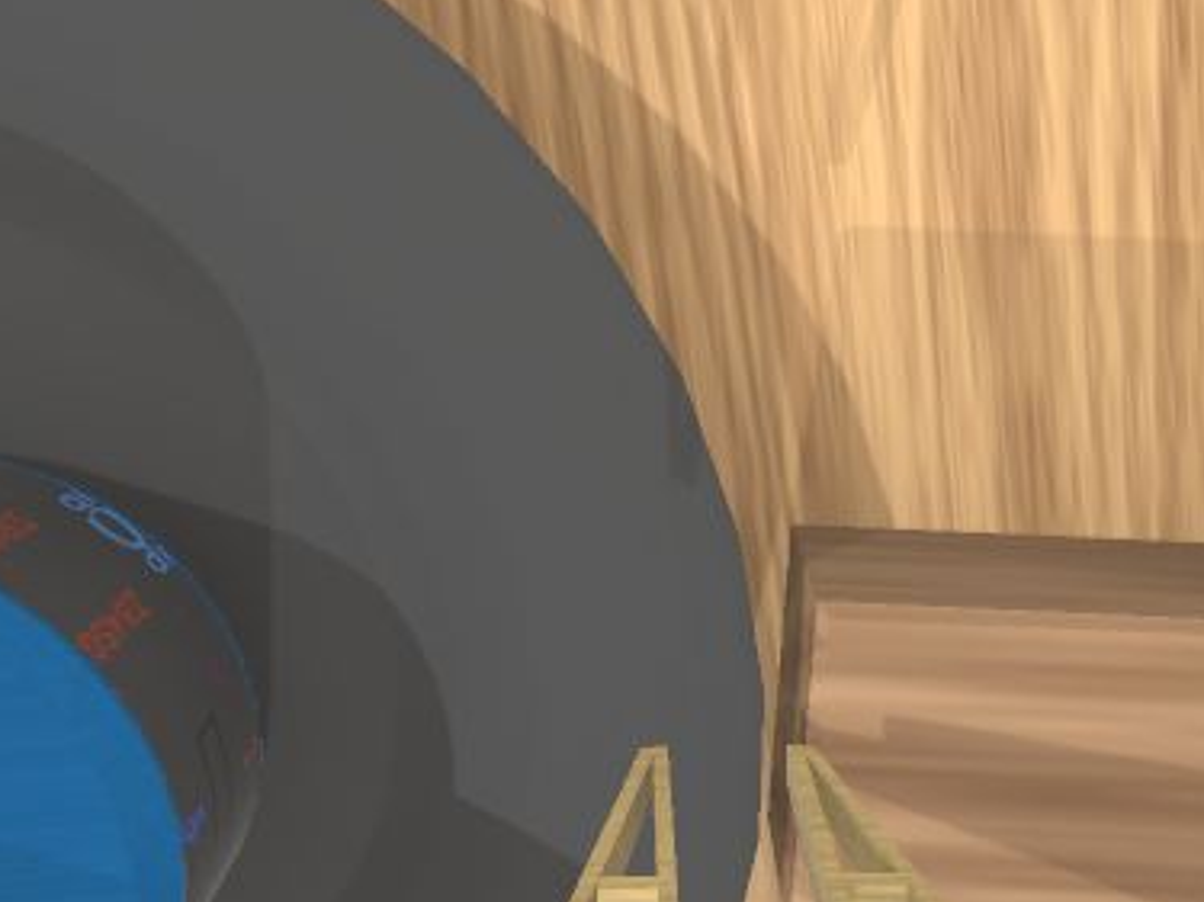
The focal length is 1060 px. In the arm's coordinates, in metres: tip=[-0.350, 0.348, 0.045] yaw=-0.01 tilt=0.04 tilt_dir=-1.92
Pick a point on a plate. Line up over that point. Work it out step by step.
Plate: pixel (139, 296)
Spot straight below the gripper: (716, 679)
Error right in the image ≈ -0.078 m
Error up in the image ≈ 0.046 m
Image right, in the arm's axes = (cos(yaw), sin(yaw)) = (cos(-0.01), sin(-0.01)) = (1.000, -0.010)
Image up, in the arm's axes = (-sin(yaw), cos(yaw)) = (0.010, 1.000)
Move = error right · image right + error up · image up = -0.078 · (1.000, -0.010) + 0.046 · (0.010, 1.000) = (-0.078, 0.047) m
Target = tip + move = (-0.350, 0.348) + (-0.078, 0.047) = (-0.428, 0.395) m
Length of the move = √((-0.078)² + 0.047²) = 0.091 m
Lined up before the move (within 0.02 m)? 0.091 ≥ 0.02, so no
